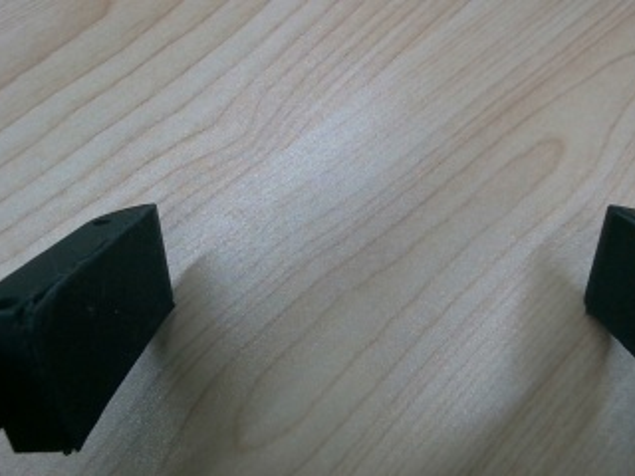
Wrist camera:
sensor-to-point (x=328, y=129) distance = 11 cm
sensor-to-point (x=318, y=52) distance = 12 cm
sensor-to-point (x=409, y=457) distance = 8 cm
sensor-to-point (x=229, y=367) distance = 9 cm
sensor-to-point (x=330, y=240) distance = 10 cm
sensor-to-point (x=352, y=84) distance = 12 cm
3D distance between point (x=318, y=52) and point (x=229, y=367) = 9 cm
